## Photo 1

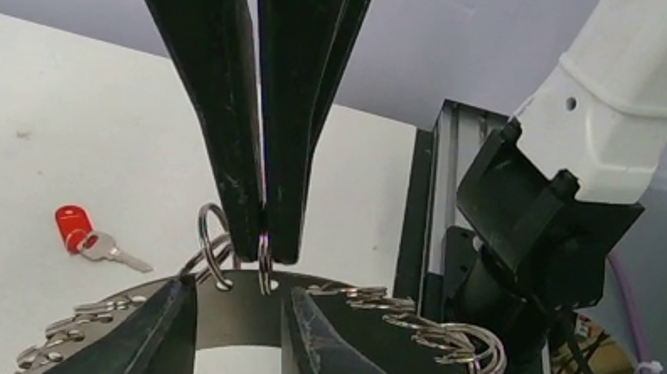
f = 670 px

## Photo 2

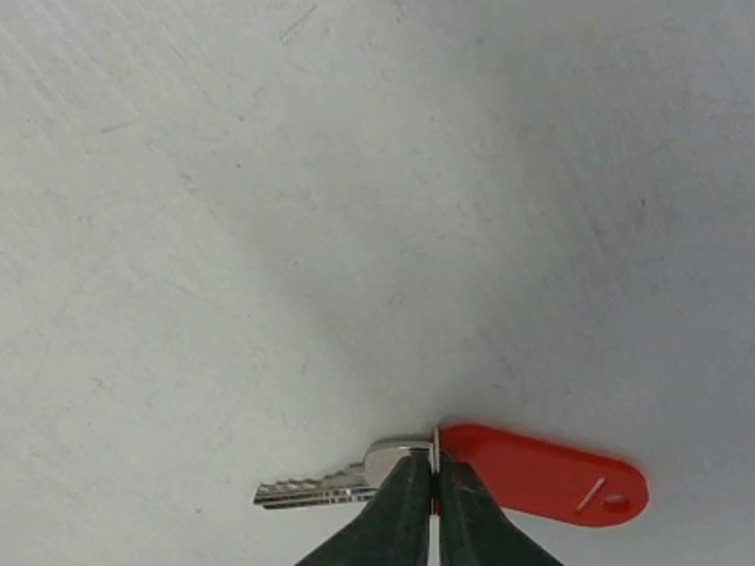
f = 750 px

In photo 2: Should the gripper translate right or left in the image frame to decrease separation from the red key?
Right
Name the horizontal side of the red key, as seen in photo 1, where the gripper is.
Right
